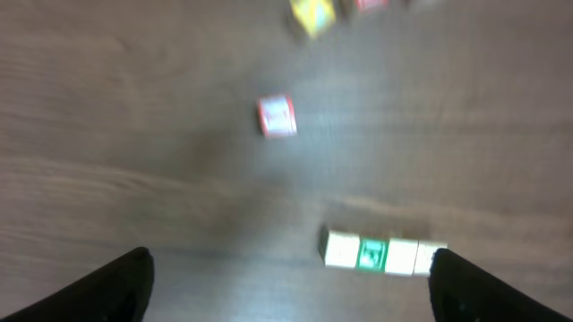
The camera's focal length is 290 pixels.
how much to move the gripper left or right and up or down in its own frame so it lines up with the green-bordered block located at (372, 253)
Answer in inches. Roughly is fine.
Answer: 3 right and 5 down
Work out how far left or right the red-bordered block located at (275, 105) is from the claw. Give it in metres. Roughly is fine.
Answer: 0.01 left
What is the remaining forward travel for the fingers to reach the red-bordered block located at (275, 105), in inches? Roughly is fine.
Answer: 7
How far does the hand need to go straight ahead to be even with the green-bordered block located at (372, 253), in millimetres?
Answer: 142
